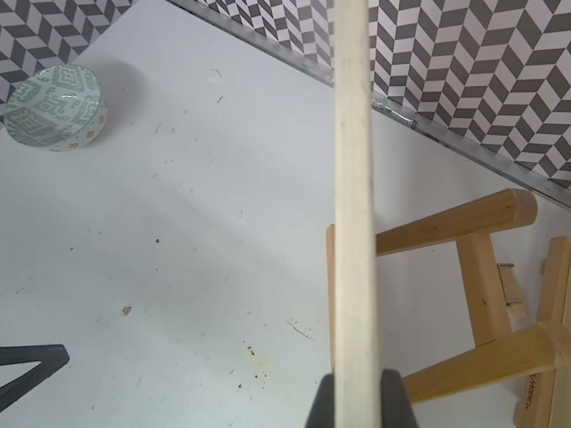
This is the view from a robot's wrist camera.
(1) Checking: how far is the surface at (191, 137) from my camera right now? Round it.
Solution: 0.53 m
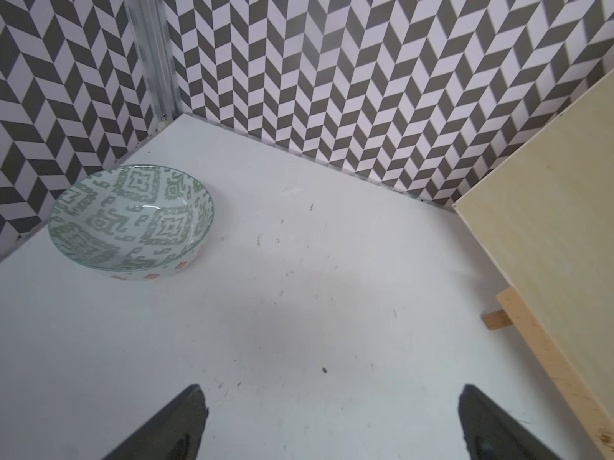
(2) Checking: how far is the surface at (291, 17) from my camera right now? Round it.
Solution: 0.38 m
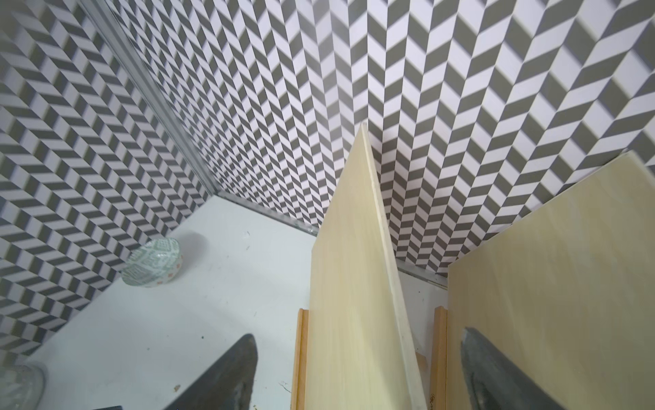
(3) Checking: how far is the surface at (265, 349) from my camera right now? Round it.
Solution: 0.44 m
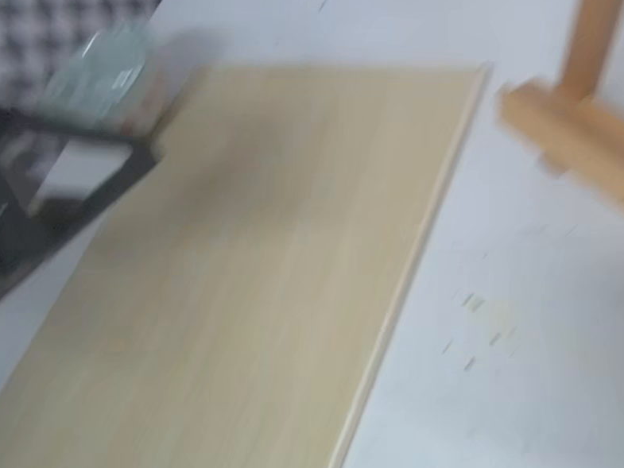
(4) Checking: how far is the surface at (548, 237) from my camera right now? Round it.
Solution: 0.28 m
